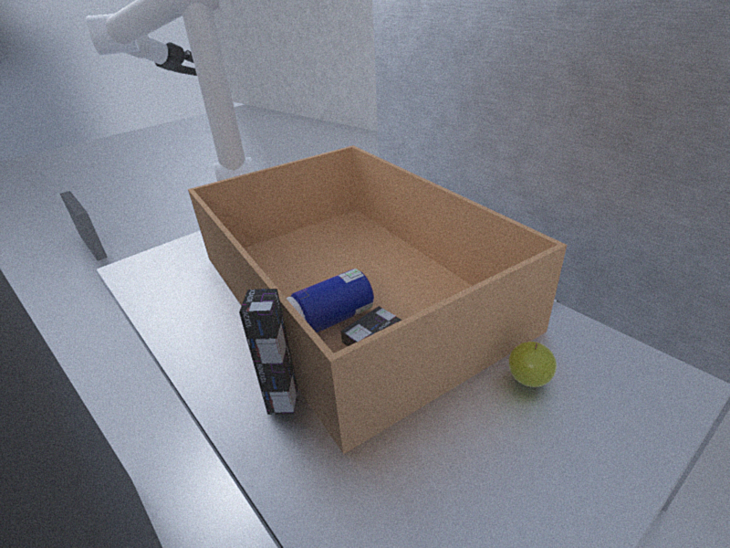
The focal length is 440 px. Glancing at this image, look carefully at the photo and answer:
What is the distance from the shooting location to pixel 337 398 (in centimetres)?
52.2

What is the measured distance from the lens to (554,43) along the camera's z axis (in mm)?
890

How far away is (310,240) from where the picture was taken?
1045mm

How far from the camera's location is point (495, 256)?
780mm

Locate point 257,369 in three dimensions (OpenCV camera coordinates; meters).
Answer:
(-0.142, 0.126, 0.588)

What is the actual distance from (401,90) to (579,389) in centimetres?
93.5

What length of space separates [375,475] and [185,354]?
0.391 meters

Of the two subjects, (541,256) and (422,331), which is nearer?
(422,331)

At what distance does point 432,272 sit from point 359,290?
0.210 meters

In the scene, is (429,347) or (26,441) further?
(429,347)

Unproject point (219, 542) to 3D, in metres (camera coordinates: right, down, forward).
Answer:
(-0.377, 0.693, 1.151)

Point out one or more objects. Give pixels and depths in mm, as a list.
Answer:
- jar (334,300): 744 mm
- box (269,350): 568 mm

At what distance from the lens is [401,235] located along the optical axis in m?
1.018

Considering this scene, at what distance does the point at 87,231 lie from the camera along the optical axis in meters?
2.273

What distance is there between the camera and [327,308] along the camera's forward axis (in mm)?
737

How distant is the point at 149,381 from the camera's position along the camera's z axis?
1631 mm

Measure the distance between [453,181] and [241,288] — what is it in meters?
0.710
